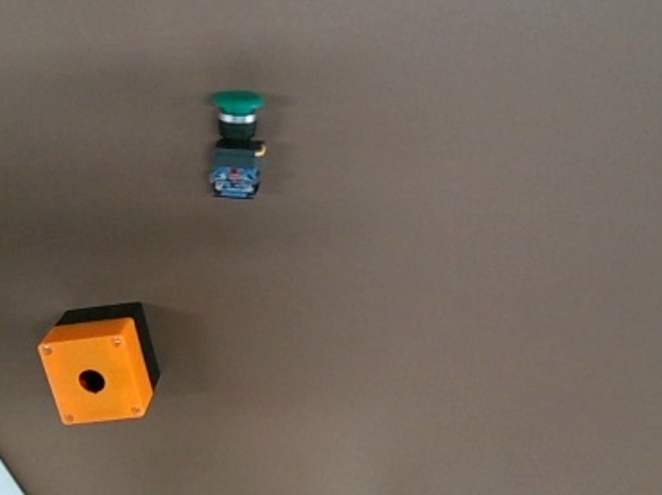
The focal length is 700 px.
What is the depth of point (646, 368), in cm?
61.6
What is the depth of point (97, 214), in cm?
58.0
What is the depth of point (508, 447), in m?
0.655
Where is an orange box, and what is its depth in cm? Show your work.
Pixel: (97, 357)
Edge pixels: (85, 309), (113, 418)
Size in pixels = √((113 − 85)² + (418 − 309)²) = 113 px
Actual size ≈ 9.9 cm
Distance from the camera = focal length × actual size ÷ size in pixels = 700 × 9.9 ÷ 113 = 61.3 cm
